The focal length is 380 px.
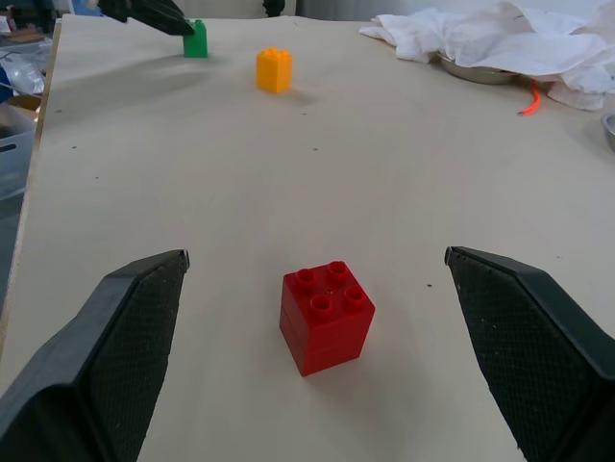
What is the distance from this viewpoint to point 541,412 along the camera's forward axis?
6.6 centimetres

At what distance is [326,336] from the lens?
0.496 ft

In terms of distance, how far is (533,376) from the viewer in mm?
68

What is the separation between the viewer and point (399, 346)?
0.590ft

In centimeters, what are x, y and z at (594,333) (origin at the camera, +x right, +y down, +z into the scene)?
(4.8, 1.8, 6.2)

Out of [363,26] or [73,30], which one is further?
[363,26]

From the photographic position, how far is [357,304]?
0.151 metres

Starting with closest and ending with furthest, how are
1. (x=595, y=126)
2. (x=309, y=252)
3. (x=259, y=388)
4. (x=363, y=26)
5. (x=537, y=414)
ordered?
(x=537, y=414) → (x=259, y=388) → (x=309, y=252) → (x=595, y=126) → (x=363, y=26)

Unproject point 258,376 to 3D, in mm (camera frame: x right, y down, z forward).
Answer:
(-19, 64, 163)

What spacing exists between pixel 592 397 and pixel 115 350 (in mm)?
75

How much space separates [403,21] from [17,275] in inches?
27.77

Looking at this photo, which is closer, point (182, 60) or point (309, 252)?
point (309, 252)

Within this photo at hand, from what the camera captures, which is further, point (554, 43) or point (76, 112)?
point (554, 43)

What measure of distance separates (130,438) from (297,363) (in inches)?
4.24

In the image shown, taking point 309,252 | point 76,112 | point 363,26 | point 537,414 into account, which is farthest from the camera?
point 363,26

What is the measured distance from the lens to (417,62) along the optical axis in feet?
2.040

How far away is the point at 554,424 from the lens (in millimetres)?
63

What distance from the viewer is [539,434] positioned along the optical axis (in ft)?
0.217

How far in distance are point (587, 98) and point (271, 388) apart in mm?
592

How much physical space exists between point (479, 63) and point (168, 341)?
597 mm

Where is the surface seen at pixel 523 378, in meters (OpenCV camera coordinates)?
(0.042, 0.028, 0.070)

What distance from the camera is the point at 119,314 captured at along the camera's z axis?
0.065 meters

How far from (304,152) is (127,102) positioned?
7.58 inches
